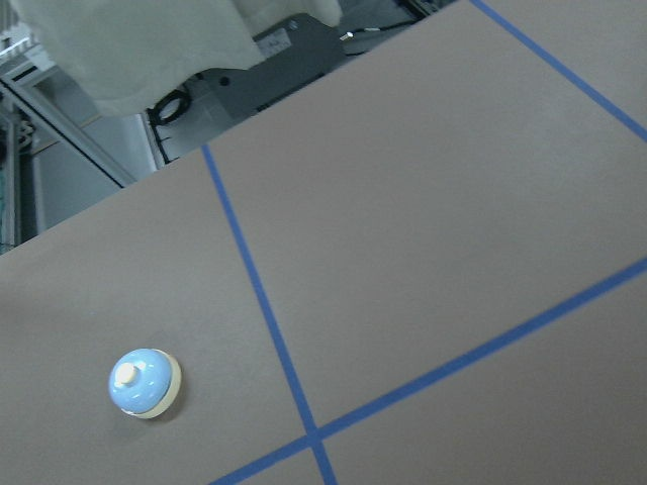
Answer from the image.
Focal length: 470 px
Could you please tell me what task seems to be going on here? Possibly reaching for or pressing a bell
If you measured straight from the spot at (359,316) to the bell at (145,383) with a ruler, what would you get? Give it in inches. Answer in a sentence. A string stretched from the spot at (359,316) to the bell at (145,383) would measure 8.0 inches.
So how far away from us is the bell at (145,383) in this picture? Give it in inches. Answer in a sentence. The distance from the camera to the bell at (145,383) is 16.6 inches.
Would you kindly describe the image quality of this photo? The photo is slightly soft and grainy, with fairly even, muted lighting.
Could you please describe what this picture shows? A small light-blue domed object with a pale button on top sits on a brownish-grey surface marked with blue lines, with pale cloth, metal framing and cables beyond the edge.
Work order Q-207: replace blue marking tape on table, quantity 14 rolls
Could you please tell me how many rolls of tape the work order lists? 14 rolls
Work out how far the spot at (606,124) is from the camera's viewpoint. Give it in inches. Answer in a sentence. The z-distance from the camera to the spot at (606,124) is 18.4 inches.
